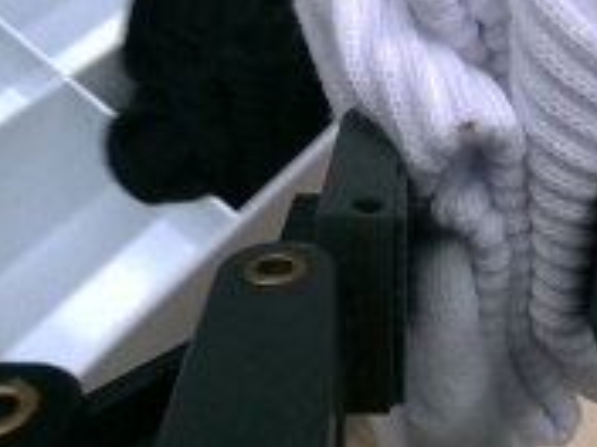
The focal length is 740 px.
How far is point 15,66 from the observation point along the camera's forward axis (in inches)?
9.98

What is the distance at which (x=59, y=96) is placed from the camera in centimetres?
20.9

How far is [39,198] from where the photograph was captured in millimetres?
235

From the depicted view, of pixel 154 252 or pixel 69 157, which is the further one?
pixel 154 252

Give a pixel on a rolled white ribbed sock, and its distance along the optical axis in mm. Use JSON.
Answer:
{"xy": [520, 38], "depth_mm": 83}

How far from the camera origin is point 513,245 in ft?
0.310

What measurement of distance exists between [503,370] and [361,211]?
3.6 centimetres

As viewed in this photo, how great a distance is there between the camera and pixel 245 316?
0.223ft

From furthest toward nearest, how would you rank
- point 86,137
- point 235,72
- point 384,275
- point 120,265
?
point 120,265 → point 86,137 → point 235,72 → point 384,275

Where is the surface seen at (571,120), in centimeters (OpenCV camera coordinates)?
(3.2, -1.2, 8.3)

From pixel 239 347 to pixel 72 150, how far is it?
178 millimetres

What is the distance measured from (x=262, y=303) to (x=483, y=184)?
0.120ft

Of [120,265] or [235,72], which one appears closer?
[235,72]

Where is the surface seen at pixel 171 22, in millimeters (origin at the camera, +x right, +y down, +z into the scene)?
(-35, -57, 212)

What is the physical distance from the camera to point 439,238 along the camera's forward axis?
0.095m

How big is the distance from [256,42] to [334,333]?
0.144 m

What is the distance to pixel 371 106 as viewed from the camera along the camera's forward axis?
94 millimetres

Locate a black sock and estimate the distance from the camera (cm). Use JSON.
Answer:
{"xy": [205, 76], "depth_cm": 19.7}

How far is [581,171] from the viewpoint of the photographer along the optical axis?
0.281ft
